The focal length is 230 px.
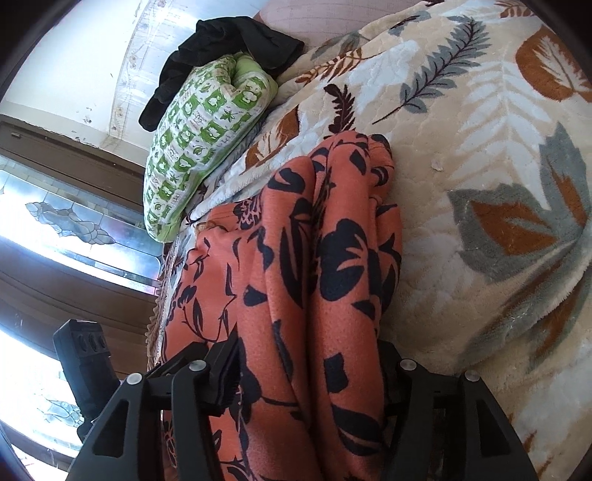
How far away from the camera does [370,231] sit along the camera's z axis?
80 millimetres

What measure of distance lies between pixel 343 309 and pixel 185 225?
21.73 inches

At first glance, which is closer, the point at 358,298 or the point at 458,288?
the point at 358,298

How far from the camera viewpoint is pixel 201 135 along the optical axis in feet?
1.118

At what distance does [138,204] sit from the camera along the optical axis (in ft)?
2.879

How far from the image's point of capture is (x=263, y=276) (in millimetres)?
75

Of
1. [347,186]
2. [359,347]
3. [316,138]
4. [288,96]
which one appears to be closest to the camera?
[359,347]

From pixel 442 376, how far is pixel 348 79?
0.964 feet

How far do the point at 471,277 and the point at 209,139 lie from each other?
42.7cm

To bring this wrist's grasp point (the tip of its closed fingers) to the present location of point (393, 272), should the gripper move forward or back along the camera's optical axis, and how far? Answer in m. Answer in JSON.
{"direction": "back", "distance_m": 0.036}

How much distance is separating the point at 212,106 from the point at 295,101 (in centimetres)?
14.1

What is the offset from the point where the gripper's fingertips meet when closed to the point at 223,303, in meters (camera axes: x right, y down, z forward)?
(-0.055, -0.006, 0.024)

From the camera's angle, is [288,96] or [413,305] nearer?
[413,305]

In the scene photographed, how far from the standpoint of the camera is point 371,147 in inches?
5.28

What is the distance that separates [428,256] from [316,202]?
0.228 ft

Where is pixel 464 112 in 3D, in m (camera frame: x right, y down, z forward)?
(0.120, -0.109, 0.106)

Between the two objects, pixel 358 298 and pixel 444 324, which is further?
pixel 444 324

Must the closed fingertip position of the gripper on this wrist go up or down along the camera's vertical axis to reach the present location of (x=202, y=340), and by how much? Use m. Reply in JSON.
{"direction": "down", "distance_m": 0.025}

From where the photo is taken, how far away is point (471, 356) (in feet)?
0.245

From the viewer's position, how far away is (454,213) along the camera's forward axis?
10.4 centimetres

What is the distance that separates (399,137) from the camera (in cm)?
14.8

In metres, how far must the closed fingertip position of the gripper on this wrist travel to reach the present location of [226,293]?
0.060

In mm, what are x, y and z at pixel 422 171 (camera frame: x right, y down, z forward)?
(81, -59, 126)

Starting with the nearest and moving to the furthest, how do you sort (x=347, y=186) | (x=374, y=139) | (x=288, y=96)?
(x=347, y=186), (x=374, y=139), (x=288, y=96)

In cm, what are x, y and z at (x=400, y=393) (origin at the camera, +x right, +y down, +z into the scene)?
(3.5, 4.6, 6.4)

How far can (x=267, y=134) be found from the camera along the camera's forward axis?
0.302 m

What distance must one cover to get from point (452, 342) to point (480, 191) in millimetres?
84
